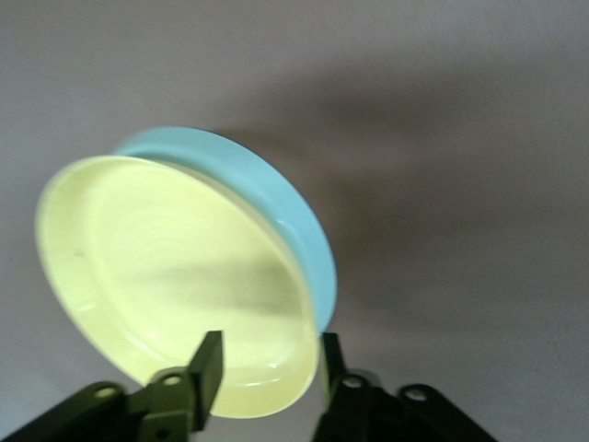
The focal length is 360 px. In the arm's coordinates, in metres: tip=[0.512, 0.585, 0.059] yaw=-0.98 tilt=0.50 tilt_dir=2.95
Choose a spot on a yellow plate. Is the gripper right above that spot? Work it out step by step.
Yellow plate: at (166, 268)
Spot straight below the gripper: (298, 306)
Offset right in the image ≈ -0.085 m
Offset up in the image ≈ 0.006 m
Image right, in the arm's axes = (cos(yaw), sin(yaw)) = (cos(-0.98), sin(-0.98)) = (0.557, -0.830)
Image up, in the arm's axes = (-sin(yaw), cos(yaw)) = (0.830, 0.557)
Move = offset right · image right + offset up · image up = -0.085 · (0.557, -0.830) + 0.006 · (0.830, 0.557) = (-0.042, 0.074) m
Goal = tip + move = (0.512, 0.585) + (-0.042, 0.074) = (0.470, 0.659) m
Length of the move = √((-0.042)² + 0.074²) = 0.085 m
Lined up (within 0.02 m)? 0.085 ≥ 0.02, so no
